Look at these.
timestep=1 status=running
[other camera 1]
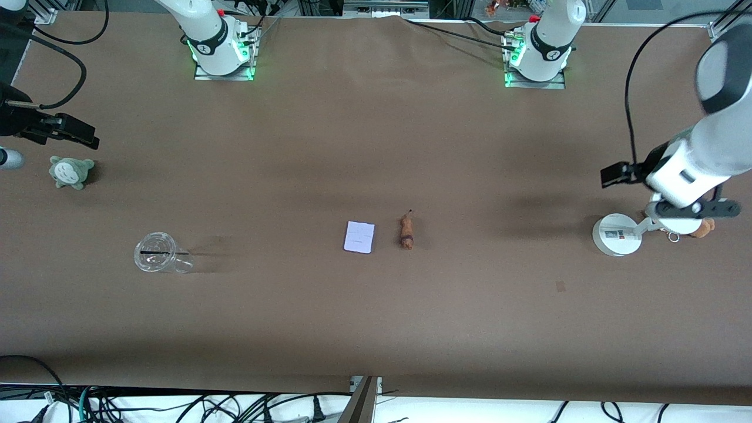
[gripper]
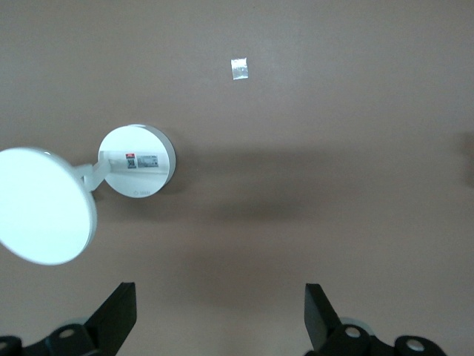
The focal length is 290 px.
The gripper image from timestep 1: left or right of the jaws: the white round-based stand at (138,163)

left

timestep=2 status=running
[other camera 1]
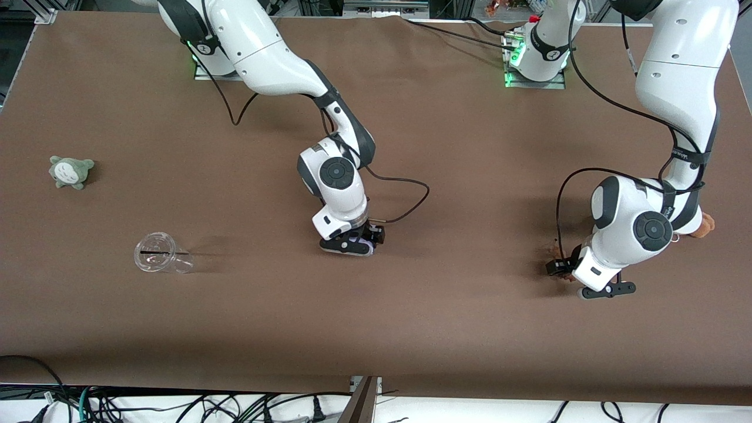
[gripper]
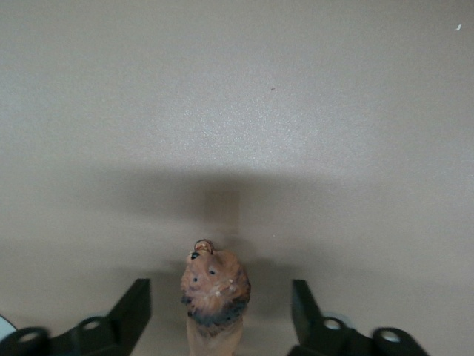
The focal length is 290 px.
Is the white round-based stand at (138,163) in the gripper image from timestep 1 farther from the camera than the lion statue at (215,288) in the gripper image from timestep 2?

yes

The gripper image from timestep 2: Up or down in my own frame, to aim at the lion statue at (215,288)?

up

